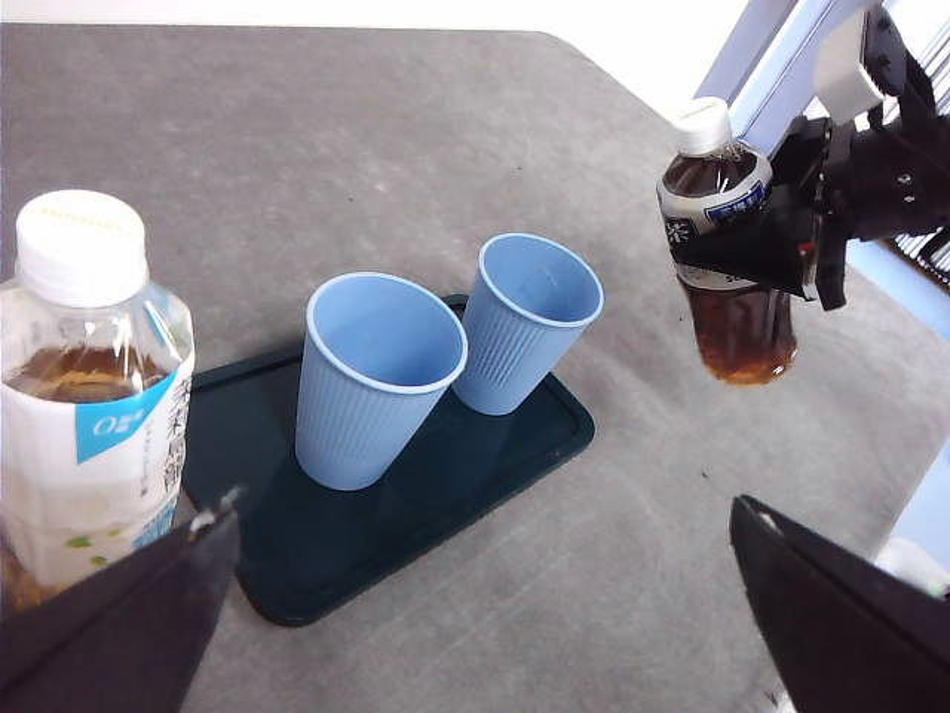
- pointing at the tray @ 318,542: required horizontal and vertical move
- left by 9.3 centimeters, then down by 15.3 centimeters
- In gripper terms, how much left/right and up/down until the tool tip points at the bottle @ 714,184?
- right by 13.8 centimeters, then up by 2.5 centimeters
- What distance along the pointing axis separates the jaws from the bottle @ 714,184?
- 31.8 centimeters
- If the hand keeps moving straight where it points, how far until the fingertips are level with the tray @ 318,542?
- 20.5 centimeters
